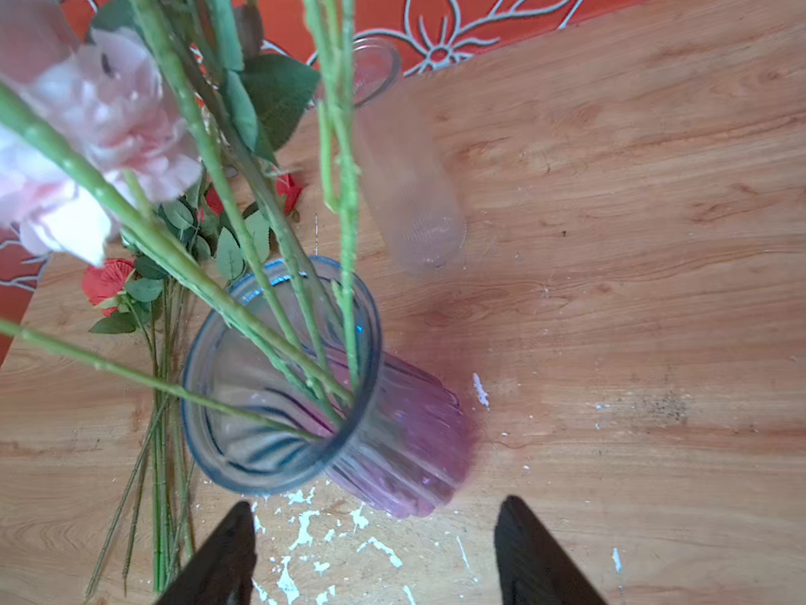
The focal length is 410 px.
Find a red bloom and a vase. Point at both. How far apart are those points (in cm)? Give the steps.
Red bloom: at (102, 282), depth ≈ 55.1 cm
Vase: at (394, 449), depth ≈ 23.7 cm
Offset across the image ≈ 38.6 cm
Depth offset = 55.1 − 23.7 = 31.4 cm
Distance = √(offset across the image² + depth offset²) = √(38.6² + 31.4²) = 49.8 cm
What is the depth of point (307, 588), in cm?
34.3
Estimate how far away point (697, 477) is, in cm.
28.3
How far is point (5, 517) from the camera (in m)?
0.502
